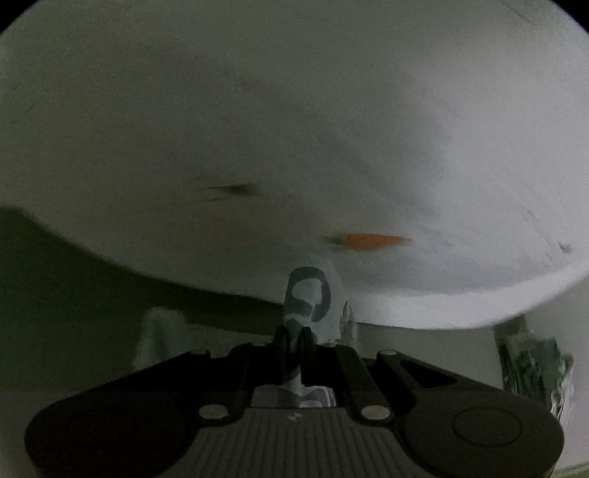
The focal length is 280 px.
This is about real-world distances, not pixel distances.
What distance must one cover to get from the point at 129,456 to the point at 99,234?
24.9cm

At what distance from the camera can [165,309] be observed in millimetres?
245

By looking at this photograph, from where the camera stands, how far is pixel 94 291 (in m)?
0.213

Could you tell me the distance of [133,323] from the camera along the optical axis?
0.222 metres

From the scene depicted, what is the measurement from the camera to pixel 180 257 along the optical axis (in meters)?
0.249

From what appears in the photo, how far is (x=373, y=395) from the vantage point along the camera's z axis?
6.4cm

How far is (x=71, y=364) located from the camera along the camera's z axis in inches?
6.83

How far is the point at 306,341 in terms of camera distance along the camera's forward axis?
0.114 meters

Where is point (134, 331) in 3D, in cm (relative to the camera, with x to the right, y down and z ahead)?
(-15.2, 6.7, 21.9)

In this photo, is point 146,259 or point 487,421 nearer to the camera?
point 487,421

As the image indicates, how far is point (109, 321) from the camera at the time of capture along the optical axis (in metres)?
0.210

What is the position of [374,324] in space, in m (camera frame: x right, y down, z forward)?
(0.109, 0.089, 0.366)

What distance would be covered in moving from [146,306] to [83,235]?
102 mm

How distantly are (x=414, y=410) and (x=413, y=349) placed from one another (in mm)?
364

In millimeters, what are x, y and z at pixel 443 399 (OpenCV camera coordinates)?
(39, 37, 59)

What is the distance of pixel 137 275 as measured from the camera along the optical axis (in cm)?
24.4

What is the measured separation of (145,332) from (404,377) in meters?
0.232

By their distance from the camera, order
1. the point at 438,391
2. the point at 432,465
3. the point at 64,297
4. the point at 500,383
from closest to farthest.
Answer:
the point at 432,465
the point at 438,391
the point at 64,297
the point at 500,383

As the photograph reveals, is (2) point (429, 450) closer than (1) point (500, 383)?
Yes

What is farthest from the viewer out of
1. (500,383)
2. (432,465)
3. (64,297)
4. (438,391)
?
(500,383)

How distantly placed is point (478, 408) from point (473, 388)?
10 mm

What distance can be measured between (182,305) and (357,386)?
0.228m

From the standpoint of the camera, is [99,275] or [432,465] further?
[99,275]
